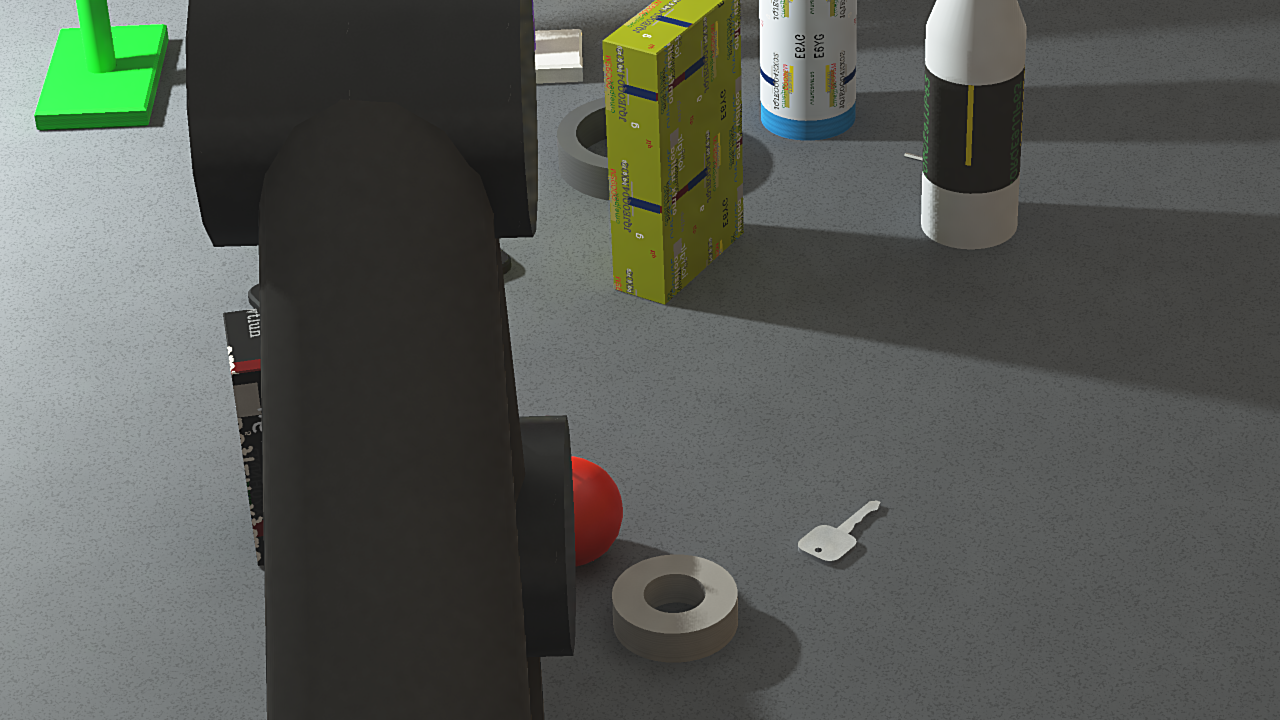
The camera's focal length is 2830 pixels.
| front-most of the point at (546, 30), the key @ (833, 539) | the key @ (833, 539) |
| point-to-point distance the box @ (673, 143)–the key @ (833, 539) | 28 cm |
| depth reading for the box @ (673, 143) | 166 cm |
| the point at (1007, 283) ↔ the point at (1059, 537) distance | 25 cm |
